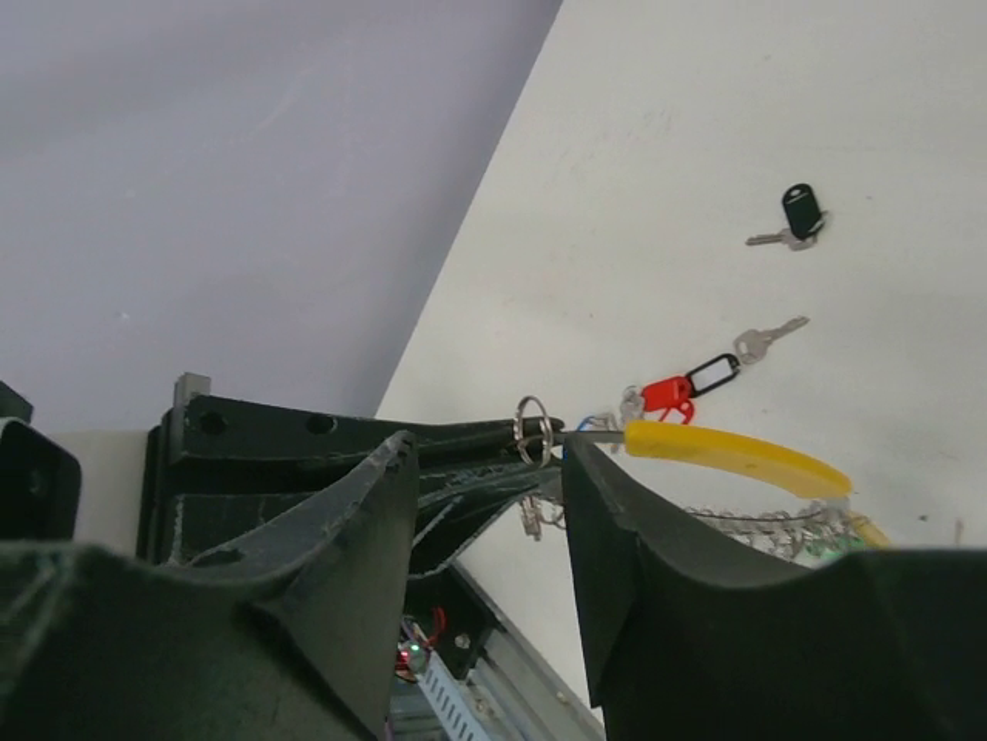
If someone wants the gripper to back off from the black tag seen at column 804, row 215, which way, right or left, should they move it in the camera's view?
left
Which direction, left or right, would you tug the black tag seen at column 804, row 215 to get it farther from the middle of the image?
right
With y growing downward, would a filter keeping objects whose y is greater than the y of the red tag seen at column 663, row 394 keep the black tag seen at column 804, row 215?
no
